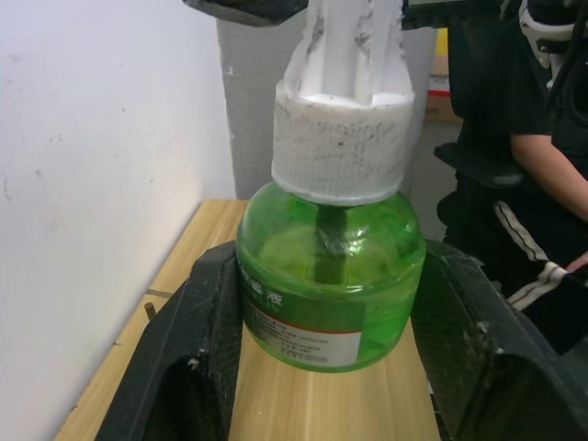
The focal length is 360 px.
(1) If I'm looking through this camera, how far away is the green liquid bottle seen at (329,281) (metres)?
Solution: 0.067 metres.
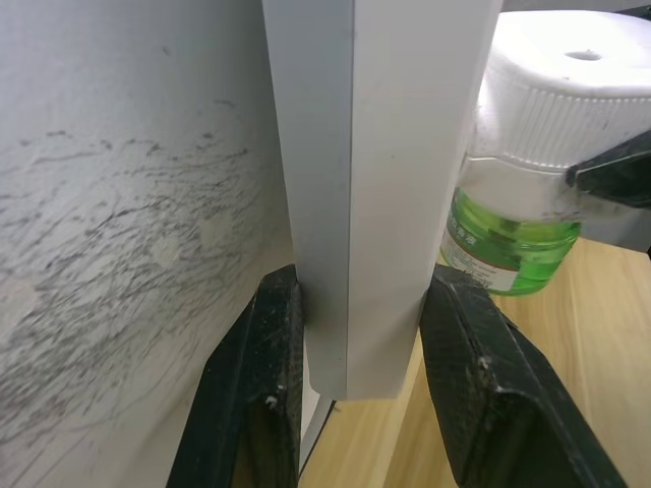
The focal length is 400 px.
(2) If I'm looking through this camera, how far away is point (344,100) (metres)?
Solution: 0.060 metres.
